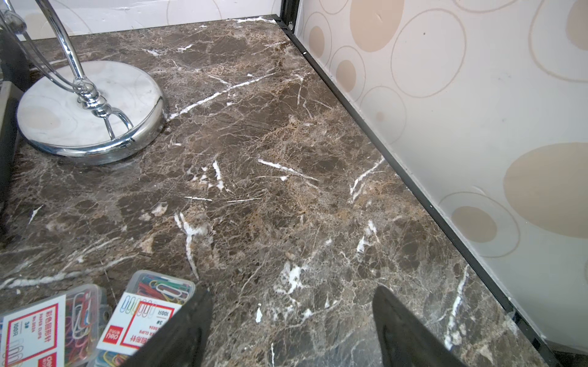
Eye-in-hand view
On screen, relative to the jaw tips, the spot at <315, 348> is lower.
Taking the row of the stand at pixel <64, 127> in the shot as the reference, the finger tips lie below it.
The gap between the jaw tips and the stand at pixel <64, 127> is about 11.8in.
